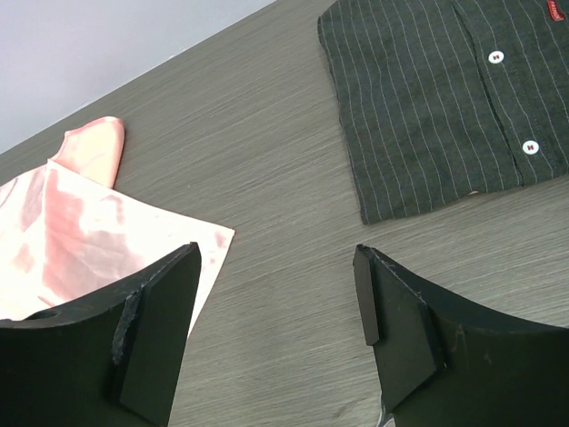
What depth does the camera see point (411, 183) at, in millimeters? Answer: 320mm.
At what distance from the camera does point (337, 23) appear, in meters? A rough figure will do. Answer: 0.41m.
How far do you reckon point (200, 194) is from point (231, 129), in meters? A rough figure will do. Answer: 0.10m.
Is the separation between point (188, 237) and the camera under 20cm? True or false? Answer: False.
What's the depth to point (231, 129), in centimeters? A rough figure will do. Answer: 47cm.
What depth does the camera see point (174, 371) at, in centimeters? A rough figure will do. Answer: 12cm.
